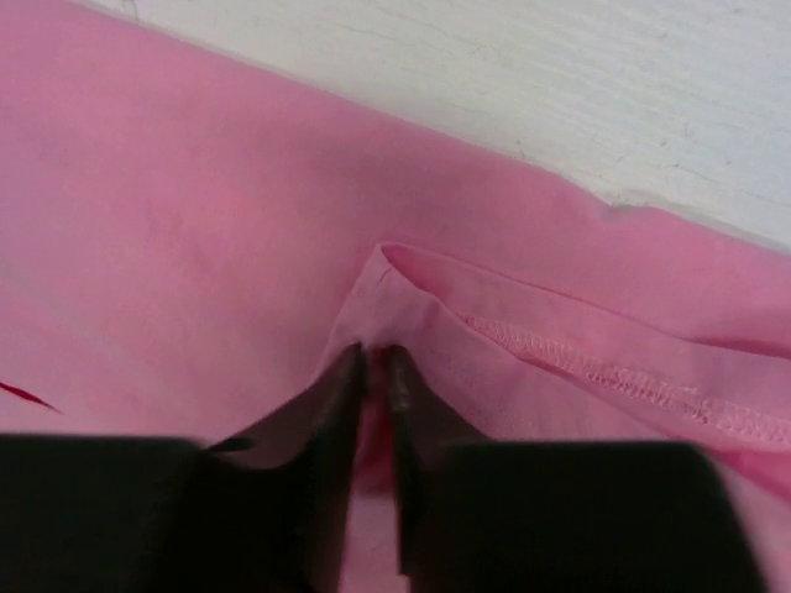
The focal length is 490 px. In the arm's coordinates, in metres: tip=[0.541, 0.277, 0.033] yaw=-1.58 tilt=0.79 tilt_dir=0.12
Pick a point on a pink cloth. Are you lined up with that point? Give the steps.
Pink cloth: pixel (199, 204)
Spot straight below the gripper: (377, 355)
Offset right in the picture ≈ -0.056 m
Offset up in the picture ≈ 0.047 m
Picture right, in the arm's axes = (cos(yaw), sin(yaw)) = (cos(-1.58), sin(-1.58)) = (-0.009, -1.000)
Picture up, in the arm's axes = (-sin(yaw), cos(yaw)) = (1.000, -0.009)
Move = offset right · picture right + offset up · picture up = -0.056 · (-0.009, -1.000) + 0.047 · (1.000, -0.009) = (0.048, 0.056) m
Target = tip + move = (0.541, 0.277) + (0.048, 0.056) = (0.589, 0.333) m
Length of the move = √(0.048² + 0.056²) = 0.074 m
Lined up (within 0.02 m)? 0.074 ≥ 0.02, so no
